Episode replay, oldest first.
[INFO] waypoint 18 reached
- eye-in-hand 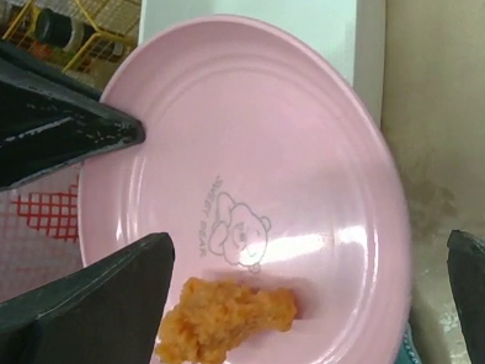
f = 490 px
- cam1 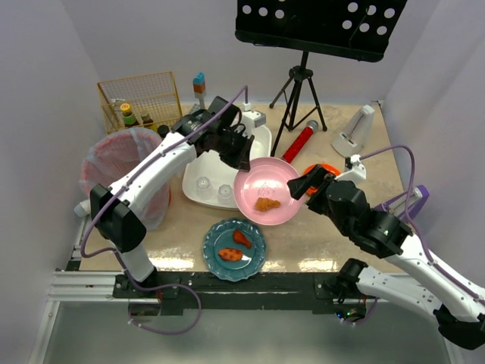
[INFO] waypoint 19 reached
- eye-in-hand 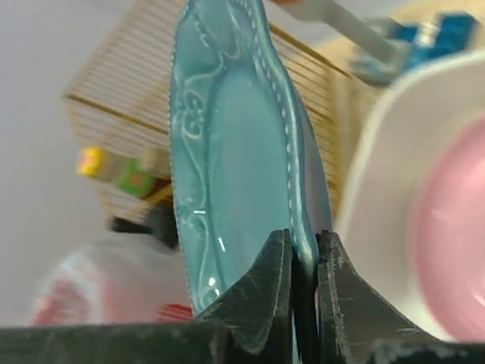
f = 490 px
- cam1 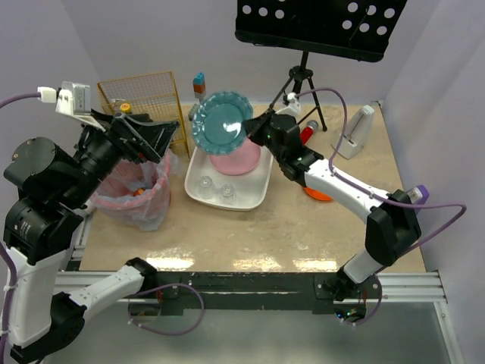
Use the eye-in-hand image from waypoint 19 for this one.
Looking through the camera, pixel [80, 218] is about 27.4 in away.
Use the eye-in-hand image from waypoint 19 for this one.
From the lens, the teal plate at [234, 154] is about 9.2 in away.
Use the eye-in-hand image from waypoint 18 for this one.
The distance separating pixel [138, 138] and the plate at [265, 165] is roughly 3.3 in.
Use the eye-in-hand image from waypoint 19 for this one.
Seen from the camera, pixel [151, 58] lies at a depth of 30.7 in.
